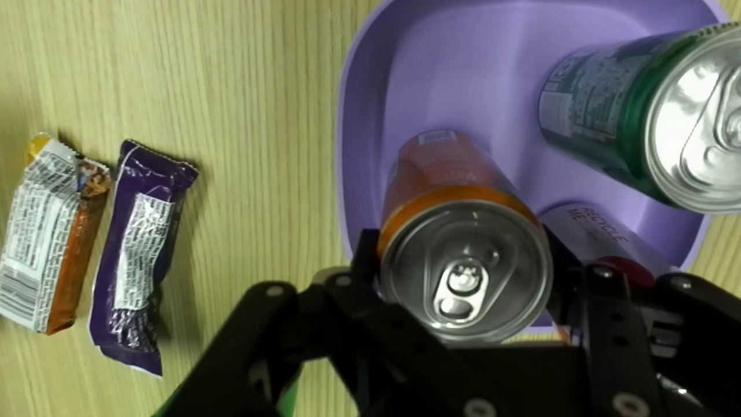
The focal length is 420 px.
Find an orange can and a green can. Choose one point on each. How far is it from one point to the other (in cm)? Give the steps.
Orange can: pixel (466, 265), depth ≈ 14.0 cm
Green can: pixel (639, 109), depth ≈ 12.9 cm
Difference across the image ≈ 7.0 cm
Depth difference = 14.0 − 12.9 = 1.1 cm
Straight-line distance = √(difference across the image² + depth difference²) = √(7.0² + 1.1²) = 7.1 cm
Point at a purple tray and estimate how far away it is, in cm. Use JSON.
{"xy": [451, 59], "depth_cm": 22.0}
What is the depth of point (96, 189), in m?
0.248
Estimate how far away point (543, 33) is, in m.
0.213
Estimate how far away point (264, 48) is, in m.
0.226
